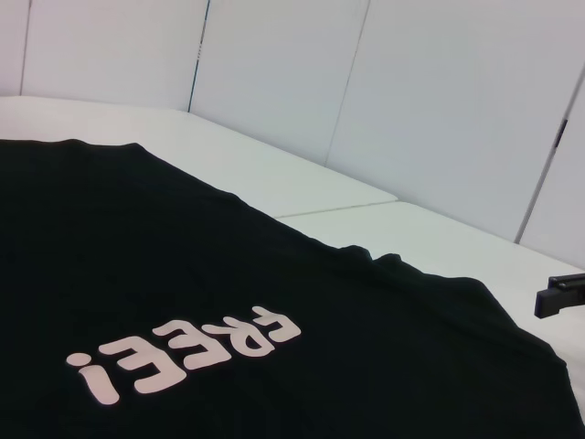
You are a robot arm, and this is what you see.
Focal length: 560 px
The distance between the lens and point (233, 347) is 37.9cm.
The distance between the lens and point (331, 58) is 103.7cm.
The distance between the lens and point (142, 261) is 46.9cm.
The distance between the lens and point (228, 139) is 108.6cm.
